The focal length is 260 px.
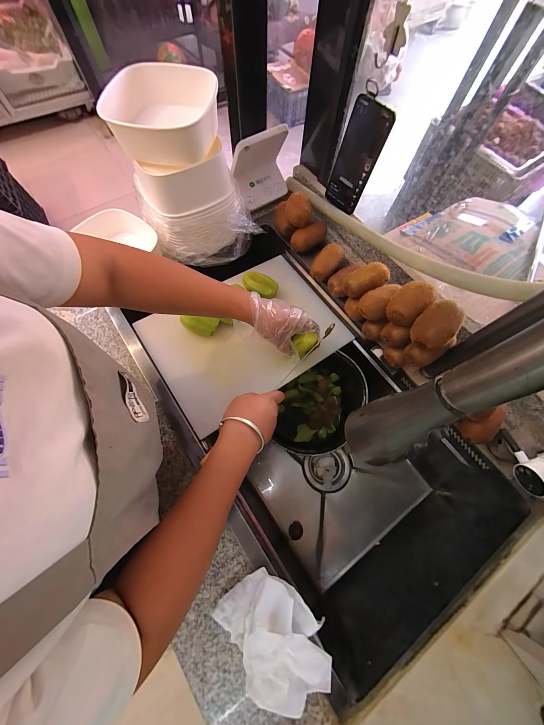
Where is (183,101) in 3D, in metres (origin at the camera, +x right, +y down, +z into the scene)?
(-0.155, -0.456, 0.449)

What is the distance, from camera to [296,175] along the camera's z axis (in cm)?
57.8

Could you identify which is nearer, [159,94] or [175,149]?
[175,149]

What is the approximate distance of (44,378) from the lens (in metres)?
0.194

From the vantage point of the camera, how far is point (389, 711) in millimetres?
298

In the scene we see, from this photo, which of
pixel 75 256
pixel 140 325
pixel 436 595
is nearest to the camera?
pixel 75 256

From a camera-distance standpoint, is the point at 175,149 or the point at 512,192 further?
the point at 512,192

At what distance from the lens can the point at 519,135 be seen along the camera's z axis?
1.152 meters

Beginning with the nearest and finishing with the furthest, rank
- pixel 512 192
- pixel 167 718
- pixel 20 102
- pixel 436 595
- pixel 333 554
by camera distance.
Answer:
pixel 436 595, pixel 333 554, pixel 167 718, pixel 512 192, pixel 20 102

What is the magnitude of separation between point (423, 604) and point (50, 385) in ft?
1.768

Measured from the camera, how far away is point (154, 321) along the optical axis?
1.661 ft

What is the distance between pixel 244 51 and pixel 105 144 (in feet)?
5.265

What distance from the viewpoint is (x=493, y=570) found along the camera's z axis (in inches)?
14.02

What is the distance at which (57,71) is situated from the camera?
1689 millimetres

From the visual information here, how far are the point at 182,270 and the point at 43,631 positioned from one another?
347mm

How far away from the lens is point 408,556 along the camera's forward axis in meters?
0.480

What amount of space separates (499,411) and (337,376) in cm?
31.6

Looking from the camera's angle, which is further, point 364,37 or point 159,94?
point 159,94

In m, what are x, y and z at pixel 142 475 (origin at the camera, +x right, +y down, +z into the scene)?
(-0.131, 0.114, 0.258)

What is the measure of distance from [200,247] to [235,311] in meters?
0.218

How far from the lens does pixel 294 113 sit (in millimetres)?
1920

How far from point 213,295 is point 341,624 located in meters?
0.581

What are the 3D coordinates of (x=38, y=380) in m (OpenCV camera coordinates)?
(-0.173, 0.013, 0.190)
